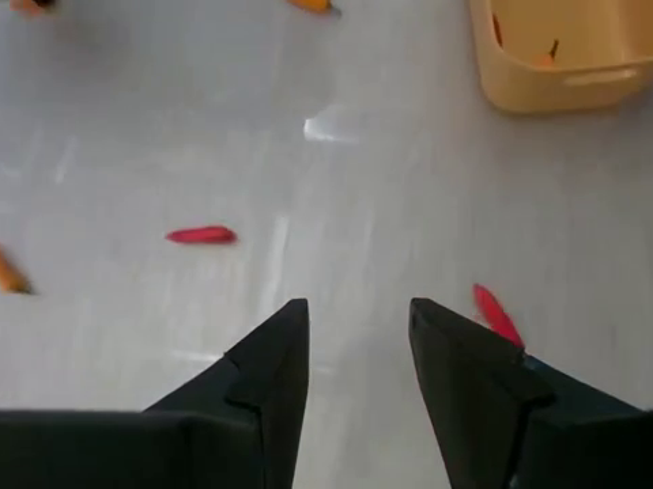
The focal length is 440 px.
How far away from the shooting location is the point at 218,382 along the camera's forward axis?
0.216 ft

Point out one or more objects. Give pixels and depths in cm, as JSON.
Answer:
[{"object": "red chilli", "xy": [202, 235], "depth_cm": 35.2}]

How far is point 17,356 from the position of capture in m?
0.346

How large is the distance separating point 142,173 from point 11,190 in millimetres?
122

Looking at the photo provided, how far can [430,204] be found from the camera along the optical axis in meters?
0.347

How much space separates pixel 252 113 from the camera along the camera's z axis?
0.381 metres

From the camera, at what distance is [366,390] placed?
1.045 ft

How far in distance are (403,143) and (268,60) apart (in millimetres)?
144

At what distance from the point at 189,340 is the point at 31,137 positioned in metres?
0.244

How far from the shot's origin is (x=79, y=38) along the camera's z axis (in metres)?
0.417

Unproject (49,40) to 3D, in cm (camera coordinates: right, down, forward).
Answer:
(-26.9, -19.9, 42.0)

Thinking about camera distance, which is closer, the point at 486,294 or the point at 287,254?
the point at 486,294

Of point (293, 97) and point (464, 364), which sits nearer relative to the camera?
point (464, 364)

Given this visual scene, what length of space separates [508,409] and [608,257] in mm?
322

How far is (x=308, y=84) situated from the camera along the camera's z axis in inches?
15.07

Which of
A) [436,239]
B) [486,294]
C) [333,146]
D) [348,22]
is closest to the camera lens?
[486,294]

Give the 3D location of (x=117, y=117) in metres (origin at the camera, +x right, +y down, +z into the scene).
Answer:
(-0.188, -0.115, 0.392)

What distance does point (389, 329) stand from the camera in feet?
1.073
